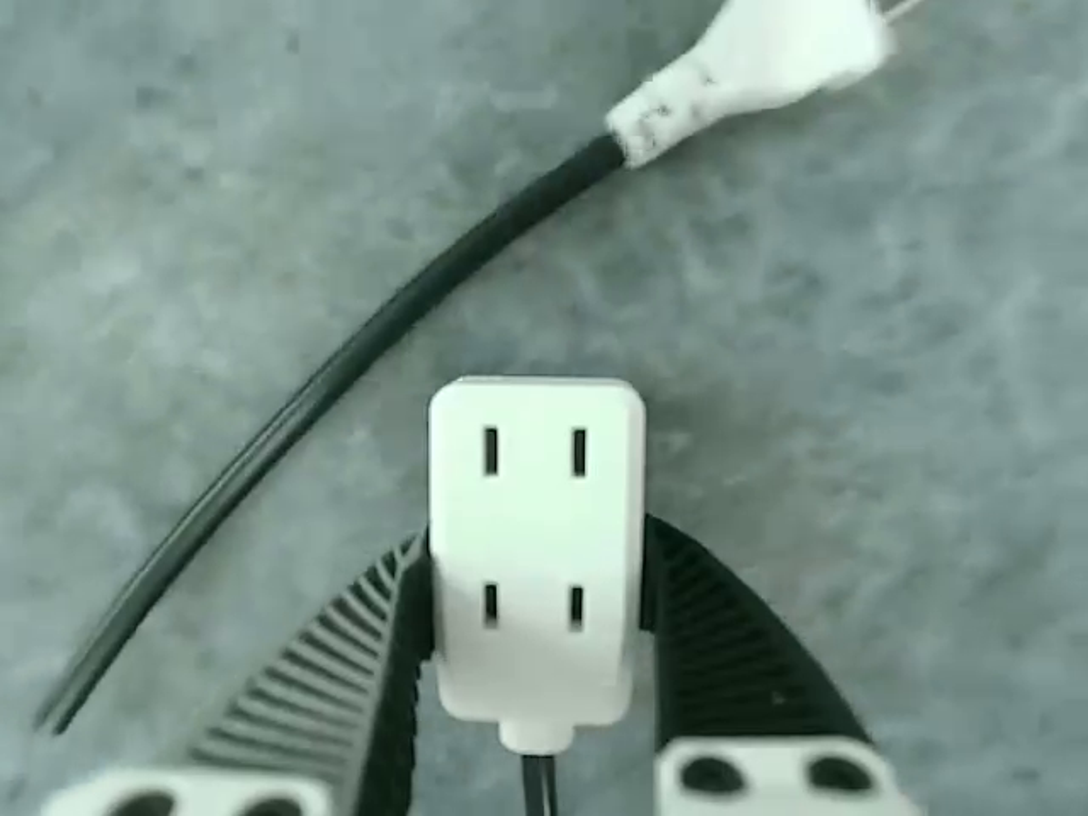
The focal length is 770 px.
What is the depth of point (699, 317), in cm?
12.3
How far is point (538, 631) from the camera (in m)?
0.113
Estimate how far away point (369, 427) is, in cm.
12.7
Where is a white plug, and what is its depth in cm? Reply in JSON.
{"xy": [538, 480], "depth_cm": 10.7}
